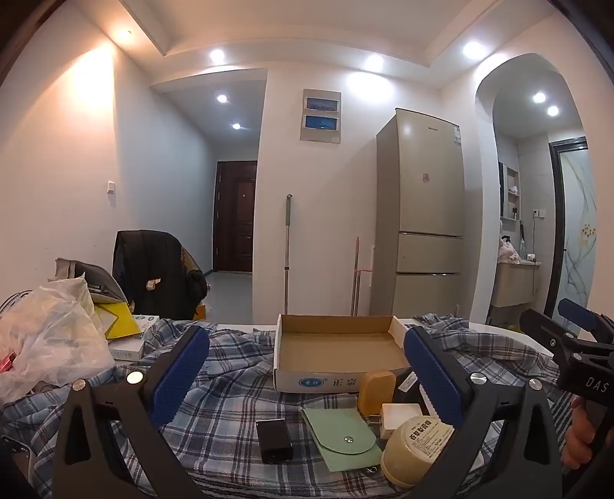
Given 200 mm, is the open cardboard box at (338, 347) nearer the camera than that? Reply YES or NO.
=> NO
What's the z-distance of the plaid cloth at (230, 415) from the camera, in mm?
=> roughly 227 mm
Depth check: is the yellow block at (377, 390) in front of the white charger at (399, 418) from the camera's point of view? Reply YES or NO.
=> NO
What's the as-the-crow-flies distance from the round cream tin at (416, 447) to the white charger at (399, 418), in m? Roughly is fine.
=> roughly 0.08 m
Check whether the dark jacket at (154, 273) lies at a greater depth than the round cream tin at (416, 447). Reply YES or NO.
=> YES
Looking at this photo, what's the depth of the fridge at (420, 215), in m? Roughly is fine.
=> roughly 1.31 m
